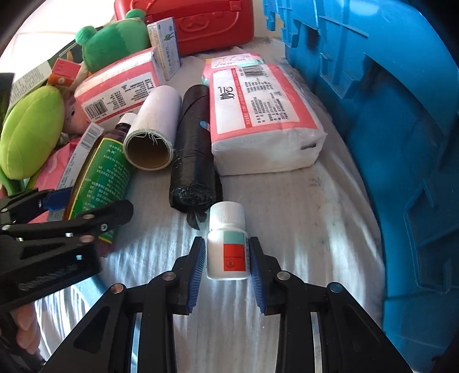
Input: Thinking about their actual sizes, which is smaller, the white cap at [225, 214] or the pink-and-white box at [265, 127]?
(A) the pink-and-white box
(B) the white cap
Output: (B)
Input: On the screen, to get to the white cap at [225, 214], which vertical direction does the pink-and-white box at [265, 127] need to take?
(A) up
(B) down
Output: (B)
